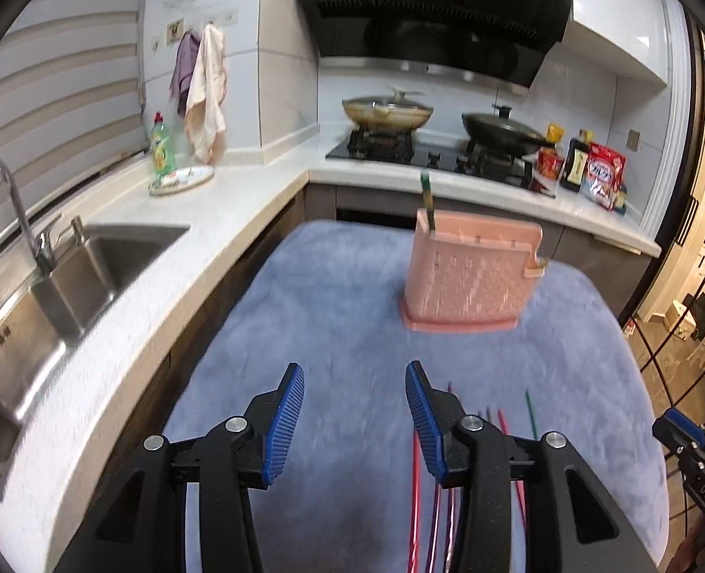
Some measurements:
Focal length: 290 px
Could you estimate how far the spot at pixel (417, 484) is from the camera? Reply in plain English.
The camera is 8.8 in from the spot at pixel (417, 484).
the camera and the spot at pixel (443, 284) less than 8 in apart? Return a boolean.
False
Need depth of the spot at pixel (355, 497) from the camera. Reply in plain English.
Close to 8.5 in.
